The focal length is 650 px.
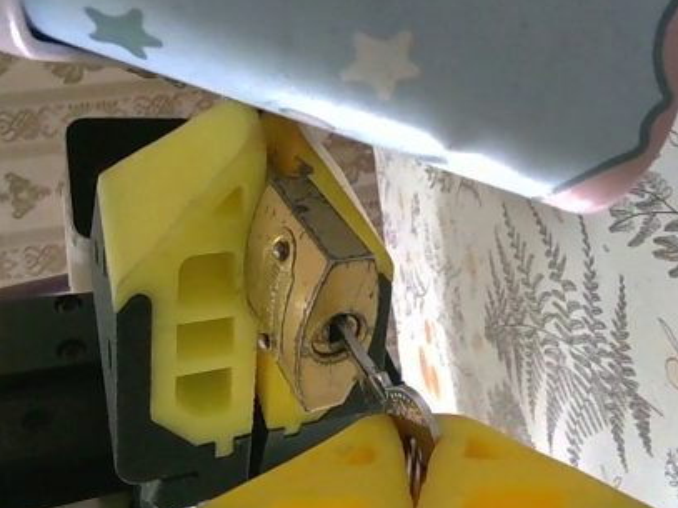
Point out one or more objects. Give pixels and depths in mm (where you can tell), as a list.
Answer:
- silver key [380,378]
- small brass padlock [304,288]: 101 mm

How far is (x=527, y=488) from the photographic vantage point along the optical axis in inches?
2.81

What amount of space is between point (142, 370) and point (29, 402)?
54 millimetres

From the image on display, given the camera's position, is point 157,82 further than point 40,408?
Yes

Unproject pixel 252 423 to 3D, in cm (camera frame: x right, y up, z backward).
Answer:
(-1.7, -3.4, -13.6)

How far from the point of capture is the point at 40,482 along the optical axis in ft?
0.498

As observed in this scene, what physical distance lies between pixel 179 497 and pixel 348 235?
0.067 metres

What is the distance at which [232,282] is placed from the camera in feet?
0.395

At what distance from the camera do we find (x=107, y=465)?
154 mm

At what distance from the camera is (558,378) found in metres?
0.235

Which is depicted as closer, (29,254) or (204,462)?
(204,462)

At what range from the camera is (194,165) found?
11.6 centimetres

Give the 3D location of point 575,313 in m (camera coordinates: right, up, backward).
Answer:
(0.078, -0.020, -0.211)

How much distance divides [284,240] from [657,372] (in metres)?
0.112

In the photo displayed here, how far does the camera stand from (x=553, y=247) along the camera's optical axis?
21.9 centimetres

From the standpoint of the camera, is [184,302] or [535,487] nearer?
[535,487]

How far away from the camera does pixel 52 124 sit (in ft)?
2.274

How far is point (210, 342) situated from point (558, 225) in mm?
133
